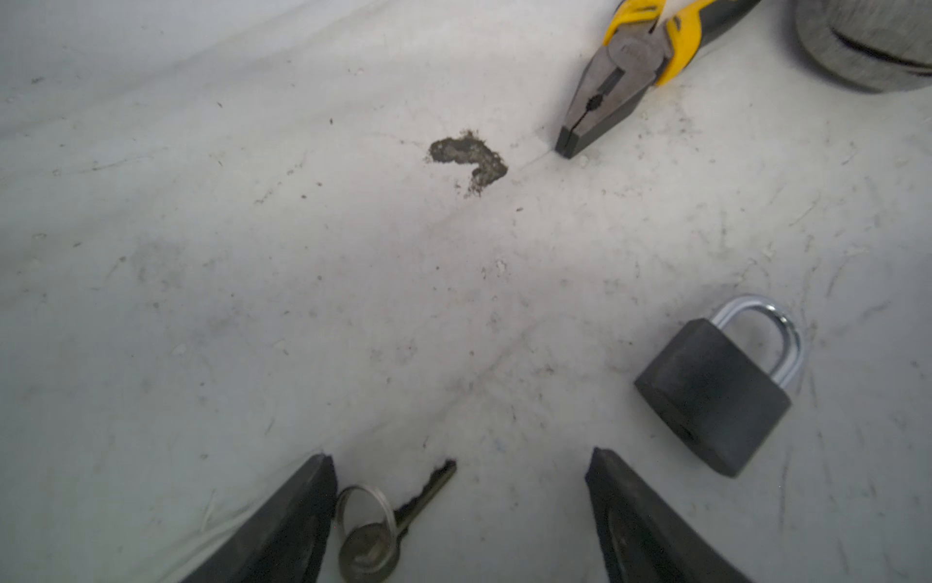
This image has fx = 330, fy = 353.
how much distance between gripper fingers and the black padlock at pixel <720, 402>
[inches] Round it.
Roughly 3 in
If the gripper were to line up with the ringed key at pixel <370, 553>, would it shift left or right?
Left
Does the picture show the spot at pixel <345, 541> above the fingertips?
No
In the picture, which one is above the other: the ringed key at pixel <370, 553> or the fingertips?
The fingertips
